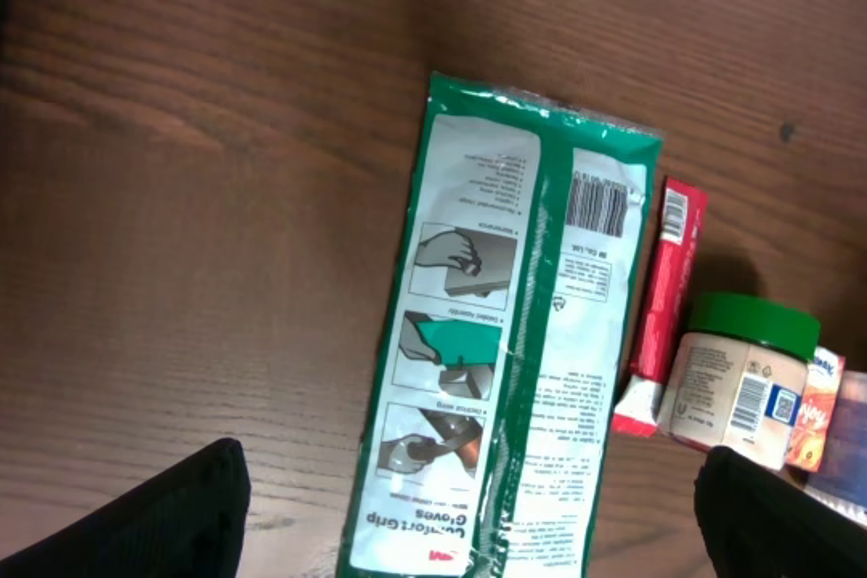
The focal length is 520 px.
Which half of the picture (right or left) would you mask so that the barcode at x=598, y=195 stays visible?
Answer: Left
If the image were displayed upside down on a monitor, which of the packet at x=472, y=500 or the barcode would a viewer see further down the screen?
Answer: The barcode
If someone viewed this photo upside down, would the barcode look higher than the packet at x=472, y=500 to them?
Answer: No
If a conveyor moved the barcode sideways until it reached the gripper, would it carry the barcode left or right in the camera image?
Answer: Left
